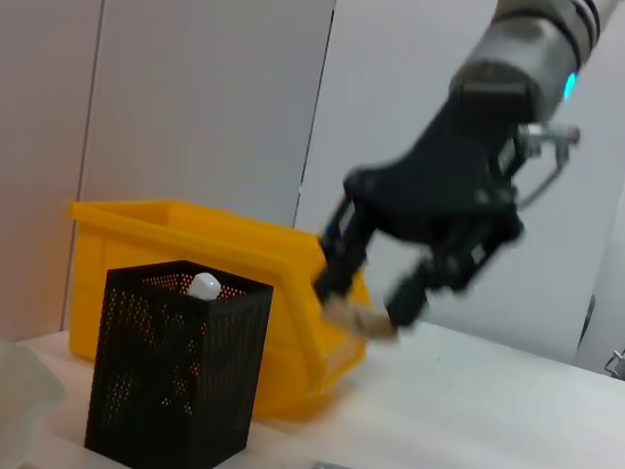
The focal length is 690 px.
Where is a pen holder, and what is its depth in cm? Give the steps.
Pixel: (178, 355)
Opposite edges: (96, 361), (256, 386)
Apparent size = √((256 − 96)² + (386 − 361)²) = 162 px
Actual size ≈ 9.7 cm
Distance = focal length × actual size / apparent size = 690 × 9.7 / 162 = 41.3 cm
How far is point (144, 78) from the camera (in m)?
0.617
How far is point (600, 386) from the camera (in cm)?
76.4
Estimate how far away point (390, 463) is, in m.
0.476
